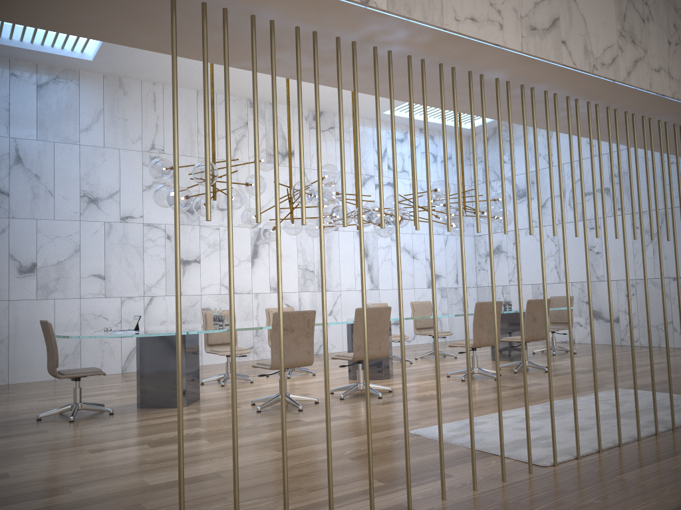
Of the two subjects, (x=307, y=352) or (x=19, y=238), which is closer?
(x=307, y=352)

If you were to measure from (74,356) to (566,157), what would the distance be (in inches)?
398

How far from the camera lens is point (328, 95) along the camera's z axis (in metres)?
11.4

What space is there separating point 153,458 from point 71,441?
1.08 m

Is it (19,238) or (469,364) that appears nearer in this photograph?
(469,364)

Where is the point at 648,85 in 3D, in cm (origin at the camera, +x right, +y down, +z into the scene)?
(218, -120, 418)

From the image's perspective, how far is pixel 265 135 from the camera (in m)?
11.5

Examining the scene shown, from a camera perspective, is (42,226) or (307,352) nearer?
(307,352)

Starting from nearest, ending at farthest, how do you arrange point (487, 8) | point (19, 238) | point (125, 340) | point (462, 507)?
1. point (462, 507)
2. point (487, 8)
3. point (19, 238)
4. point (125, 340)

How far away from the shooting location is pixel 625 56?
405 centimetres

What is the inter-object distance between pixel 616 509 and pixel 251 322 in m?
5.31

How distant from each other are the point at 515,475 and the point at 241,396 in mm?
4047

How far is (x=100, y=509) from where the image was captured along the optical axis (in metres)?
3.23

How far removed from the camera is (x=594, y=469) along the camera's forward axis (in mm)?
3615

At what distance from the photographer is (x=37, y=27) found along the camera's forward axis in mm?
2918

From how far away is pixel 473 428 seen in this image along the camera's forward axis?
334 cm

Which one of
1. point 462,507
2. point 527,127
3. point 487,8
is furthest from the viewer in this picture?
point 527,127

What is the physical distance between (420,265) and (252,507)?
10601mm

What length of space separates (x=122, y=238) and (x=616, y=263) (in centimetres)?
914

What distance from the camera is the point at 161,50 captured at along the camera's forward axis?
323cm

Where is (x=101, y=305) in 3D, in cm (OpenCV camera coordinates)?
(-389, 83, 958)

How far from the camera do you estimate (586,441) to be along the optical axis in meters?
4.20

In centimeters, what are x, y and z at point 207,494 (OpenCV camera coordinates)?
(-77, 139, 342)
